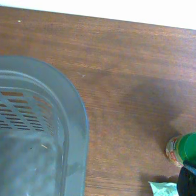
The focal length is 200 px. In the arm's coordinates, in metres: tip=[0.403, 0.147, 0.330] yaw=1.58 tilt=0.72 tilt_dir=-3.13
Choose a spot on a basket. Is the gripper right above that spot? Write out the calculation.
Basket: at (68, 121)
Where the gripper would land: (81, 173)
Offset right in the image ≈ -0.011 m
Offset up in the image ≈ 0.042 m
Image right, in the arm's axes = (cos(yaw), sin(yaw)) = (cos(1.58), sin(1.58)) = (-0.009, 1.000)
Image up, in the arm's axes = (-sin(yaw), cos(yaw)) = (-1.000, -0.009)
Move = offset right × image right + offset up × image up = -0.011 × (-0.009, 1.000) + 0.042 × (-1.000, -0.009) = (-0.042, -0.011) m
New position = tip + move = (0.403, 0.147) + (-0.042, -0.011) = (0.361, 0.136) m
Distance to move = √((-0.042)² + (-0.011)²) = 0.043 m
Lined up (within 0.02 m)? 0.043 ≥ 0.02, so no
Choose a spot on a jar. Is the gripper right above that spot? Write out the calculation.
Jar: at (193, 150)
Where the gripper would land: (81, 173)
Offset right in the image ≈ 0.201 m
Offset up in the image ≈ 0.031 m
Image right, in the arm's axes = (cos(yaw), sin(yaw)) = (cos(1.58), sin(1.58)) = (-0.009, 1.000)
Image up, in the arm's axes = (-sin(yaw), cos(yaw)) = (-1.000, -0.009)
Move = offset right × image right + offset up × image up = 0.201 × (-0.009, 1.000) + 0.031 × (-1.000, -0.009) = (-0.033, 0.201) m
New position = tip + move = (0.403, 0.147) + (-0.033, 0.201) = (0.370, 0.348) m
Distance to move = √((-0.033)² + 0.201²) = 0.204 m
Lined up (within 0.02 m)? 0.204 ≥ 0.02, so no
